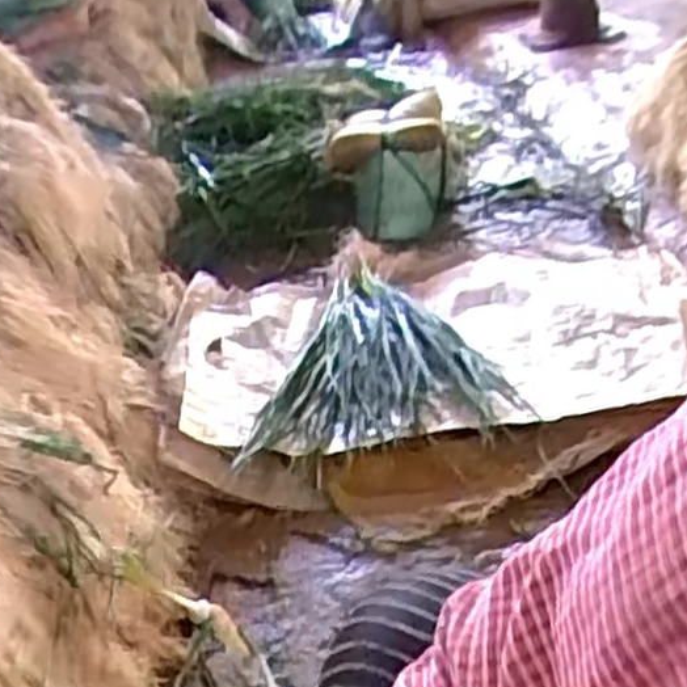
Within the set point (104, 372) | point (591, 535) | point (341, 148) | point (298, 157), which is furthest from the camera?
point (298, 157)

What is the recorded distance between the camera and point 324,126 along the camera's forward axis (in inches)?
80.55

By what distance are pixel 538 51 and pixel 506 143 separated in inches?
17.28

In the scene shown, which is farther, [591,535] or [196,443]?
[196,443]

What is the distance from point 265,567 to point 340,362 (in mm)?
346

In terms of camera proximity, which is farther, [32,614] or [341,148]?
[341,148]

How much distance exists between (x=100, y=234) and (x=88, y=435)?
0.475 meters

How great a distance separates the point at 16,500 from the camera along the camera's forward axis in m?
0.900

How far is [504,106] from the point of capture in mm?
2417

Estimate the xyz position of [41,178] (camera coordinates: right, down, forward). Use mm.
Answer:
(-361, -196, 1215)

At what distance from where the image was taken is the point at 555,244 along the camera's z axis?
1834 millimetres

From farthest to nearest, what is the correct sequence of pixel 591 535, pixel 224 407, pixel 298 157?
pixel 298 157, pixel 224 407, pixel 591 535

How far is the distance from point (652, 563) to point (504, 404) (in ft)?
3.723

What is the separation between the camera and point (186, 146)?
1.989 m

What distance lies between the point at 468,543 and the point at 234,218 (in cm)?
100.2

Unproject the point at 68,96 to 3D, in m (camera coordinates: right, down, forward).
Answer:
(-0.452, -0.406, 1.673)

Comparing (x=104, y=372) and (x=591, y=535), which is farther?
(x=104, y=372)

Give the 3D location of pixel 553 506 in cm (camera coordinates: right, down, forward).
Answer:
(26.9, 20.9, 131.6)

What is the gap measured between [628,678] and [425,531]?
3.371 ft

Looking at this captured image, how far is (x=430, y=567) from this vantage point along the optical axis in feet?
4.168

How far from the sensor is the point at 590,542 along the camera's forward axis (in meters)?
0.310

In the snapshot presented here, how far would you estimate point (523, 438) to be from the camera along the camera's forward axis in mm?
1376

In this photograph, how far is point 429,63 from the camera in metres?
2.456
